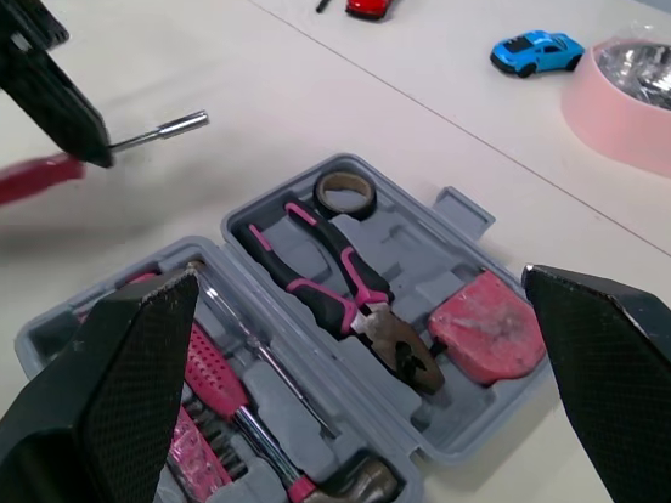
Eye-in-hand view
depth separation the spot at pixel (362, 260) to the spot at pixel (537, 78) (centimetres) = 17.0
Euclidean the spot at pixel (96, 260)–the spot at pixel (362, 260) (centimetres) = 17.1
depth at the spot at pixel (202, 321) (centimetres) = 26.9
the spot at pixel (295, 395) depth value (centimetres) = 24.4
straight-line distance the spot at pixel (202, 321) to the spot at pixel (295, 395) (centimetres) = 7.0
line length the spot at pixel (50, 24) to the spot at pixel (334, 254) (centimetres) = 21.5
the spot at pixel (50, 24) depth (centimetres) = 26.6
